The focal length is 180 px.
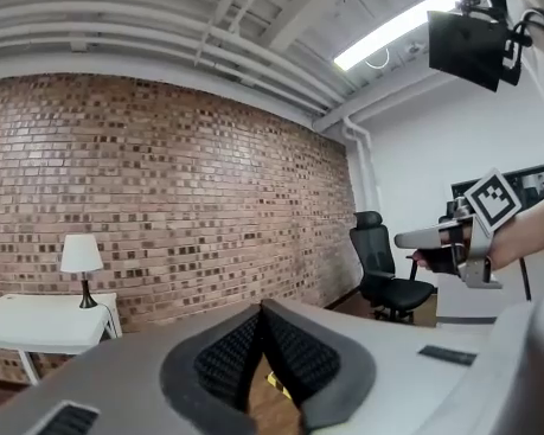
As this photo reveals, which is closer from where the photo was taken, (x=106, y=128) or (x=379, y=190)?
(x=106, y=128)

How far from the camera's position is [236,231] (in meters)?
1.350

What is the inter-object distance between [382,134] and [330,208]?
1249 mm

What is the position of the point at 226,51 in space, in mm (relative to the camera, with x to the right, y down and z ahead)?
(-308, -1264, 1031)

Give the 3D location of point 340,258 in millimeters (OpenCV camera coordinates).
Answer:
(874, 523, 2197)

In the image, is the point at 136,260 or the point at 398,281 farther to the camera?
the point at 398,281

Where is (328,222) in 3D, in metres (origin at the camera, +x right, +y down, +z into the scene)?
(0.678, 0.057, 2.108)

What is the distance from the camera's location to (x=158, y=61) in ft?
3.239

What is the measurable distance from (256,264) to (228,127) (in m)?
1.183

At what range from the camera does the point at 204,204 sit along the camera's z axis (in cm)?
121.1

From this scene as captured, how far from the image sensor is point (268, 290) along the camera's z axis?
146.9 centimetres

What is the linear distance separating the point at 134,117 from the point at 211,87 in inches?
28.74

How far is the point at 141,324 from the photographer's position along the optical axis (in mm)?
845

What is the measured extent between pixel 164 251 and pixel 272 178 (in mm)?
1095

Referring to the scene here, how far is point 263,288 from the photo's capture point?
1.445 metres

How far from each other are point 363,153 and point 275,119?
50.73 inches

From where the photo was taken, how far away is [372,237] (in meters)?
1.582

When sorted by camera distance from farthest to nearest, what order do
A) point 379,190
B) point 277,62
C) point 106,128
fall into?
1. point 379,190
2. point 277,62
3. point 106,128

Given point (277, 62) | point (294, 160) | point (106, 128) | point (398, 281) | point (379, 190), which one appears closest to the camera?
point (106, 128)

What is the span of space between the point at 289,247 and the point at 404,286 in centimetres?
106.7

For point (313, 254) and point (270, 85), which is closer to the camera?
point (270, 85)

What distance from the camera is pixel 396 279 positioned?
1.489 m

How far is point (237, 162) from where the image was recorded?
1.415 metres
